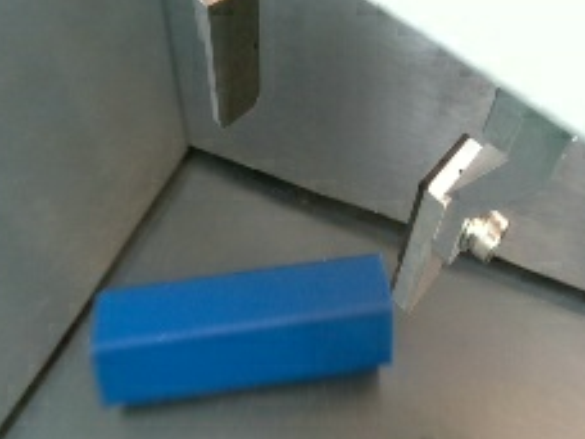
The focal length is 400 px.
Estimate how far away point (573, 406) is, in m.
0.220
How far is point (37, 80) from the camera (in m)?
0.245
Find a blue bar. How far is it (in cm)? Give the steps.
Position in the image: (334, 317)
Edges: (94, 351), (391, 309)
Apparent size = √((391 - 94)² + (351 - 309)²) = 300 px
Actual size ≈ 14.6 cm
Depth = focal length · actual size / apparent size = 400 · 14.6 / 300 = 19.5 cm
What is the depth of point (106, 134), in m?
0.271
